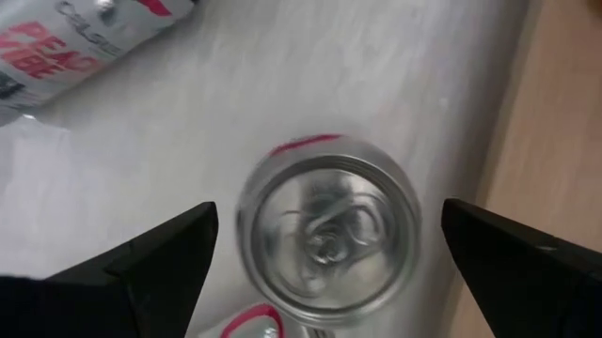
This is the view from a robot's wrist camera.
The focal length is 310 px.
Operator: Estimate the left/right move needed to align the gripper with the can seen at (66, 37).
Robot: 13.4 cm left
Operator: vertical gripper-frame offset to the can seen at (66, 37)?
Robot: 6.5 cm up
Operator: How far does the hand have to reach forward to get level with the can seen at (66, 37)?
Robot: 7.7 cm
